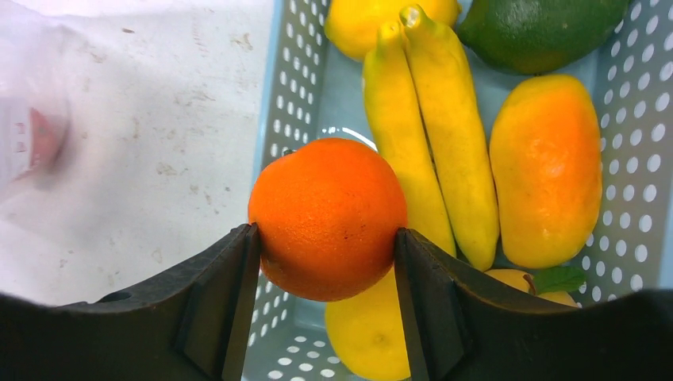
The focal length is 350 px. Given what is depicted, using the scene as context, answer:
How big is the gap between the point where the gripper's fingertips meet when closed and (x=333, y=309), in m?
0.09

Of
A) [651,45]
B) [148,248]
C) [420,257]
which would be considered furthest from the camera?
[148,248]

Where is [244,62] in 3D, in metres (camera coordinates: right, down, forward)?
(-0.077, -0.110, 0.295)

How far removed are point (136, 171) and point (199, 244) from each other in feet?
0.31

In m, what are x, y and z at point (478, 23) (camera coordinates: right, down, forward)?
(0.087, -0.100, 0.205)

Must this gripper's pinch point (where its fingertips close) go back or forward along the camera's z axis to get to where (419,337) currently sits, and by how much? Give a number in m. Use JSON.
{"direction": "back", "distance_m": 0.043}

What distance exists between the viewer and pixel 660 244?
0.15 metres

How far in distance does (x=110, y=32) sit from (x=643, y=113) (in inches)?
16.61

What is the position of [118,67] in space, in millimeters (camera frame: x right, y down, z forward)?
(-206, -117, 327)

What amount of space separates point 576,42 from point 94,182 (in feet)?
1.32

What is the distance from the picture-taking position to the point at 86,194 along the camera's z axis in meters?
0.34

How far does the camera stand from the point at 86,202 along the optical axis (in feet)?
1.10

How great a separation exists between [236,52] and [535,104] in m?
0.23

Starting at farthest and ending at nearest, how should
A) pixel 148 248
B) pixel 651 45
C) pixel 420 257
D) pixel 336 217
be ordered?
pixel 148 248 → pixel 651 45 → pixel 336 217 → pixel 420 257

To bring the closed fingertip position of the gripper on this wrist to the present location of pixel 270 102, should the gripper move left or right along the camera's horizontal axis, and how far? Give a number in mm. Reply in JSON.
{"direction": "left", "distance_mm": 34}

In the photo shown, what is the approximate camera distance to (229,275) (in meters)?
0.10

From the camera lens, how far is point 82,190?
1.105ft

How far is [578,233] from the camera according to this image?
19.3 cm

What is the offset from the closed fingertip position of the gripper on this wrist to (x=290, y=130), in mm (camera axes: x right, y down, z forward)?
(-25, -57, 79)

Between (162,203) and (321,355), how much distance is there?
19.6 centimetres

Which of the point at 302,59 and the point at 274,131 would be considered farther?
the point at 302,59

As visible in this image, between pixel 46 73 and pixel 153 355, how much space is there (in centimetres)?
41.7

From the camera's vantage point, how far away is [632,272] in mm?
170

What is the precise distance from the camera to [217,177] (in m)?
0.30

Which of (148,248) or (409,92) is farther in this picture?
(148,248)

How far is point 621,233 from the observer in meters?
0.18

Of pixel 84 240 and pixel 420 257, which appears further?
pixel 84 240
